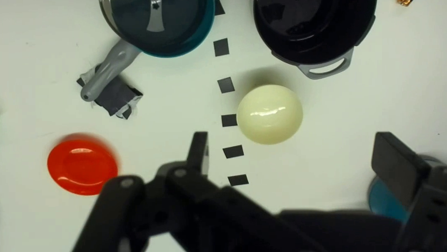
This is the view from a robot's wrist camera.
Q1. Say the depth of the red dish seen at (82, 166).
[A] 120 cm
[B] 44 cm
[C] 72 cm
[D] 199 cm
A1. B

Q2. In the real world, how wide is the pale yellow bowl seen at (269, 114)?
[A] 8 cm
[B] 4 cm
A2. A

